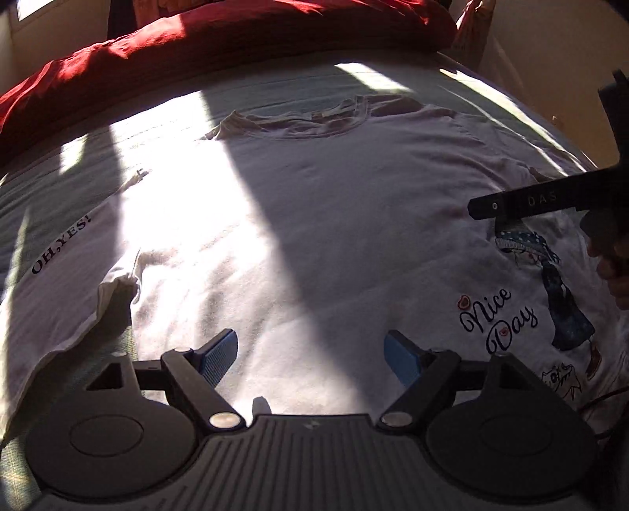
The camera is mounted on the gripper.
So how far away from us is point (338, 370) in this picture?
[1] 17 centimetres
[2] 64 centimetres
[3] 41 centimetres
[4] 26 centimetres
[1]
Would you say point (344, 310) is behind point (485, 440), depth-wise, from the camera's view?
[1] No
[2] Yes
[2]
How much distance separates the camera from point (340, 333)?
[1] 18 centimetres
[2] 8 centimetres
[1]
